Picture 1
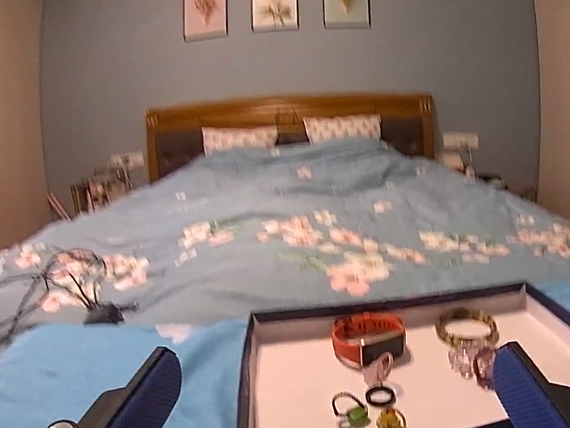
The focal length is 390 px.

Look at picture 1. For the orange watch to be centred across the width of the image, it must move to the left.
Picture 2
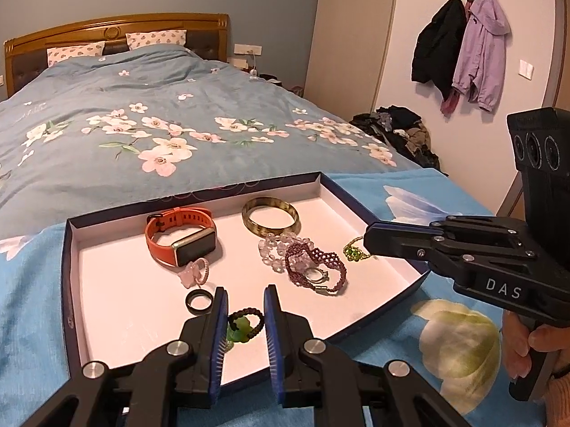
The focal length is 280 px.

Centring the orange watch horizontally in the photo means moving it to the right.
